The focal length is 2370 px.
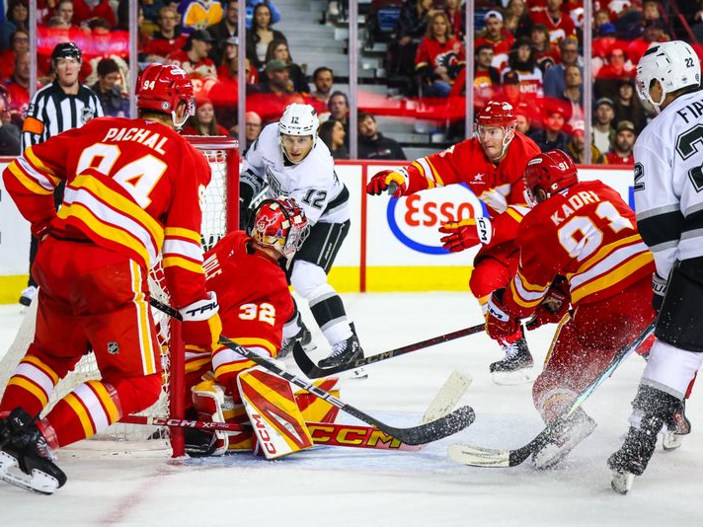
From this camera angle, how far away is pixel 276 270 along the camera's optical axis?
272 inches

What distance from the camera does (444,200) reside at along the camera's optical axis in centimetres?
1416

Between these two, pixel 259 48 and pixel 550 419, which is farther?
pixel 259 48

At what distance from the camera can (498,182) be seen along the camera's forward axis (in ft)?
30.3

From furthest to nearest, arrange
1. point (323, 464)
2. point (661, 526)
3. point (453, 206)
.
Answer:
point (453, 206), point (323, 464), point (661, 526)

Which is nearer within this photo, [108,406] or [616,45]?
[108,406]

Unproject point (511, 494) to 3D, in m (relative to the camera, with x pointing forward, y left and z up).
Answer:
(5.57, -0.38, -0.54)

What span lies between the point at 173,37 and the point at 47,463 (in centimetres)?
981

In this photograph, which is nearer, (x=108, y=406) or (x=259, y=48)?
(x=108, y=406)

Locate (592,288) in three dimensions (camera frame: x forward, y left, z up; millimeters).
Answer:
(6528, -665, -69)

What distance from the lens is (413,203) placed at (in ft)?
46.6

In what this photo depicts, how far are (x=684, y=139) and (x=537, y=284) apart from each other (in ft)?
3.61

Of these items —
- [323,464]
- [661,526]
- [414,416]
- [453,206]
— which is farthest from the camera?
[453,206]

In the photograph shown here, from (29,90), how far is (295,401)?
8.00m

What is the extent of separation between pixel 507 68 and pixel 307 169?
6.73m

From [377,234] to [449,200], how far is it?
49cm

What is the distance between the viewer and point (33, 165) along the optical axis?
5.83 m

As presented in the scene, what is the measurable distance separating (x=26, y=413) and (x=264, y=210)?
1.85 meters

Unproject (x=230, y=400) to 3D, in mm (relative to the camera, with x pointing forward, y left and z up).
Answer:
(6349, 325, -367)

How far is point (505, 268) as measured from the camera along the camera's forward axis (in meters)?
9.04

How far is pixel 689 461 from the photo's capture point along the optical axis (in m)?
6.38

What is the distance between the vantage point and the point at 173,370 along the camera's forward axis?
20.3ft

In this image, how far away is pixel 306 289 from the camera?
914 centimetres
